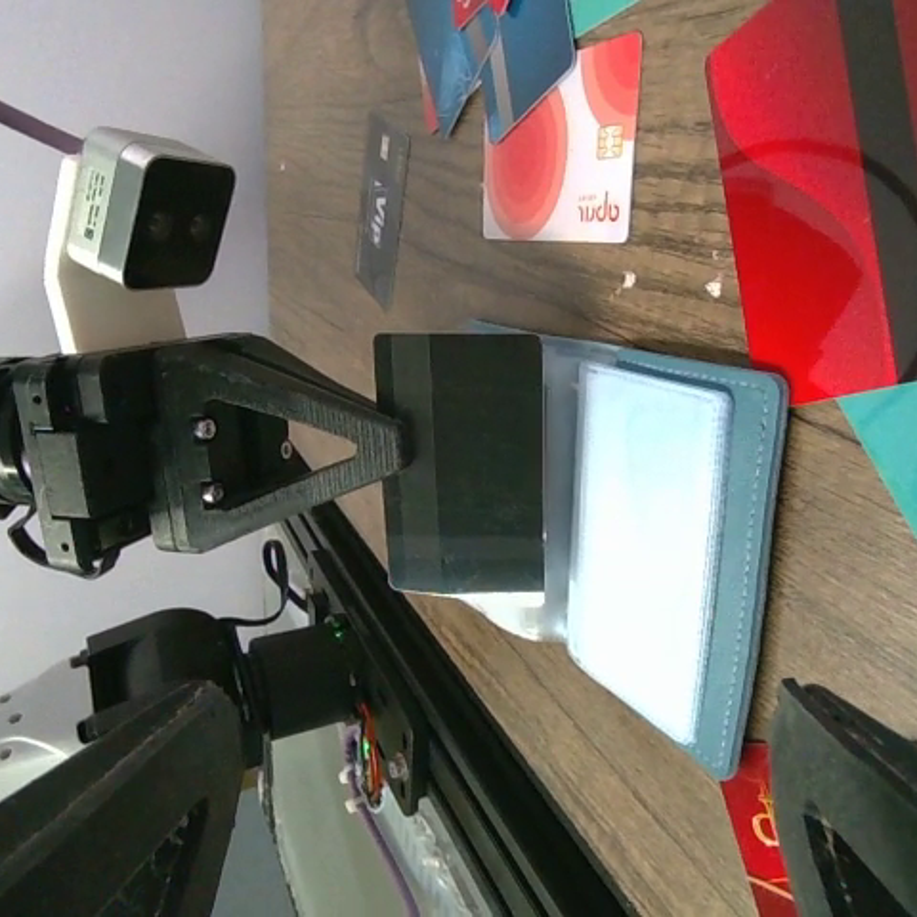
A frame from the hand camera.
<question>Which way should the wrist shift in the image, right or left, to go from hovering above the black card seen at column 384, row 176 to hovering above the glossy red card seen at column 830, row 90?</question>
<answer>right</answer>
<question>Is the black card seen at column 384, row 176's center x pixel coordinate less than the glossy red card seen at column 830, row 90's?</question>
<answer>yes</answer>
<question>Would the lens need a shorter focus distance for the glossy red card seen at column 830, row 90 than for the black card seen at column 384, row 176?</question>
<answer>yes</answer>
<question>If someone denied that the glossy red card seen at column 830, row 90 is farther from the camera than the black card seen at column 384, row 176, would they be right or wrong?</question>
<answer>right</answer>
